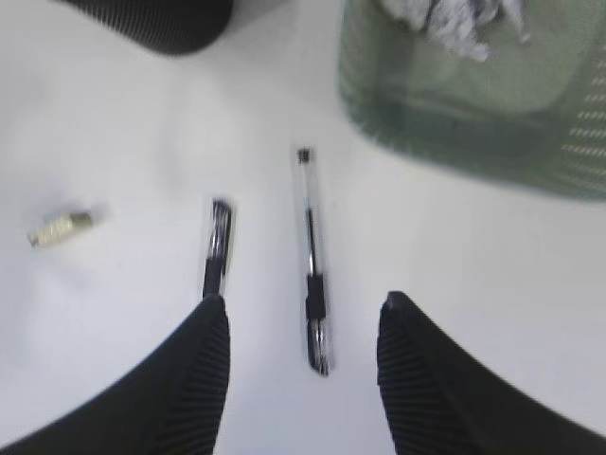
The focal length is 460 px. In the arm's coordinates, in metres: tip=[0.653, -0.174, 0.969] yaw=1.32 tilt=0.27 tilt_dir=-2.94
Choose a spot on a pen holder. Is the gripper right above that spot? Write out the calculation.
Pen holder: at (171, 27)
Where the gripper would land: (328, 199)
Error right in the image ≈ -0.088 m
Error up in the image ≈ 0.099 m
Image right, in the arm's axes = (cos(yaw), sin(yaw)) = (cos(1.32), sin(1.32)) = (0.248, 0.969)
Image up, in the arm's axes = (-sin(yaw), cos(yaw)) = (-0.969, 0.248)
Move = error right * image right + error up * image up = -0.088 * (0.248, 0.969) + 0.099 * (-0.969, 0.248) = (-0.118, -0.061) m
New position = tip + move = (0.653, -0.174) + (-0.118, -0.061) = (0.535, -0.235) m
Distance to move = sqrt((-0.118)^2 + (-0.061)^2) = 0.133 m
Lined up (within 0.02 m)? 0.133 >= 0.02, so no
